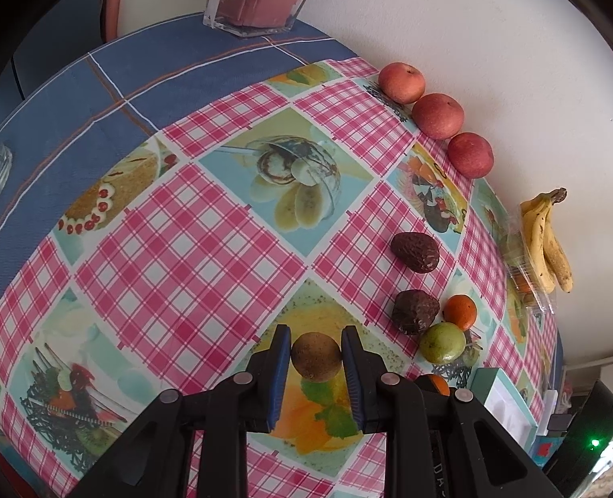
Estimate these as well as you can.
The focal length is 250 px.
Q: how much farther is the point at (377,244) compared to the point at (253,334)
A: about 2.2 inches
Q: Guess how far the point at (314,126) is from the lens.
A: about 8.5 inches
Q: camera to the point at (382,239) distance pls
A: about 7.9 inches
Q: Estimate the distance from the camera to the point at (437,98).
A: about 10.2 inches
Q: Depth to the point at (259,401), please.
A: about 2.6 inches
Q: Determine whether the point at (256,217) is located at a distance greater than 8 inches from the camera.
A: no
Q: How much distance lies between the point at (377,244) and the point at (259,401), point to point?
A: about 6.3 inches
